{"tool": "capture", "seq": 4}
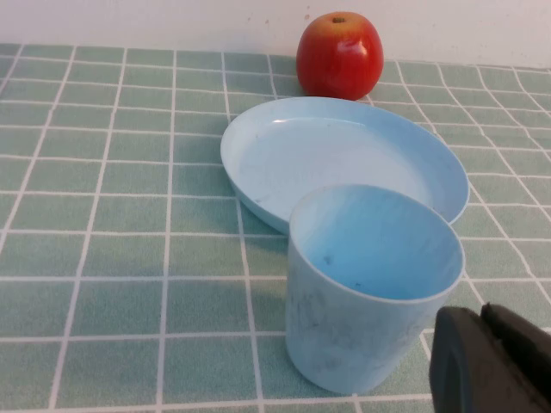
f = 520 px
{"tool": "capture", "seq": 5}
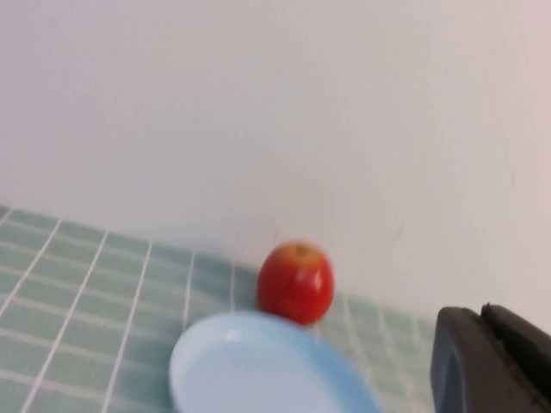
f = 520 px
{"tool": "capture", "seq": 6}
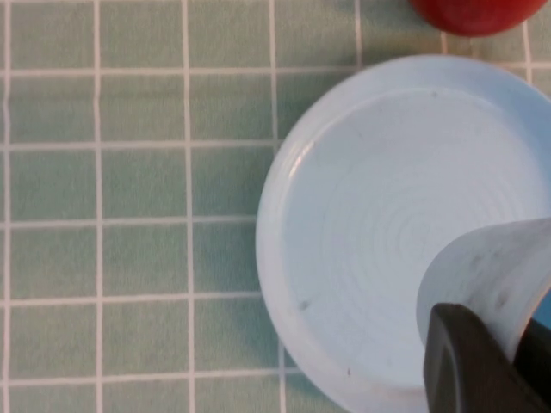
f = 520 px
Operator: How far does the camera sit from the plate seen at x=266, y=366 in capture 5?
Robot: Around 471 millimeters
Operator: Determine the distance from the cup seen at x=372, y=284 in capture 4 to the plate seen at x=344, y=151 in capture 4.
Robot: Around 176 millimeters
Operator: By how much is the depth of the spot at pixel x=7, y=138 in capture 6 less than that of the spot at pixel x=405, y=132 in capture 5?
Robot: 273 millimeters
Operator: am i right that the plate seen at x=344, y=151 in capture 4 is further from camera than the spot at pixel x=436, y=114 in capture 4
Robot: No
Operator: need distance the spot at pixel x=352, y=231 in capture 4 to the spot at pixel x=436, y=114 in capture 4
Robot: Around 284 millimeters
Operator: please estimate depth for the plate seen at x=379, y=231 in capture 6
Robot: Around 308 millimeters
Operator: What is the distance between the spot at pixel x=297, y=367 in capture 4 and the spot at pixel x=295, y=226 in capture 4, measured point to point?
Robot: Around 79 millimeters
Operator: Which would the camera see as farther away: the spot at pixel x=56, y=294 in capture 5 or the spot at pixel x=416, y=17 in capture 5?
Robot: The spot at pixel x=416, y=17 in capture 5
